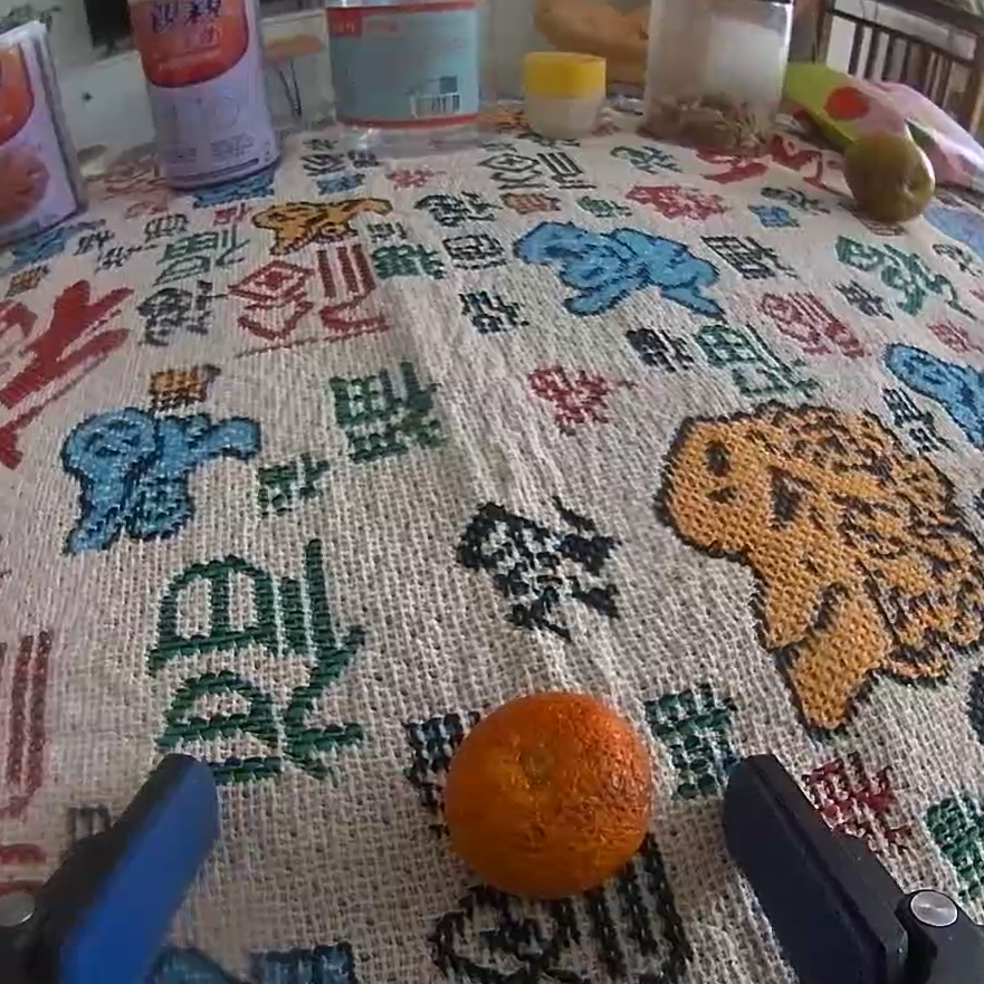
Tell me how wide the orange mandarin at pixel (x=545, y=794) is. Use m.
About 0.032 m.
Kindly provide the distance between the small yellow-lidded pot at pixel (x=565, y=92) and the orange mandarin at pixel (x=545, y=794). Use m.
The distance is about 0.365 m.
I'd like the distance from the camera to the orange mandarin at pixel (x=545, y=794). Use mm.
Somewhere near 92 mm.
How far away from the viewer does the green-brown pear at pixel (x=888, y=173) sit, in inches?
9.9 in or so.
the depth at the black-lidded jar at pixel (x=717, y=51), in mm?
I'd estimate 284 mm.
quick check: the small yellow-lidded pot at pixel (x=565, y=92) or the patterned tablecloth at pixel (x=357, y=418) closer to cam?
the patterned tablecloth
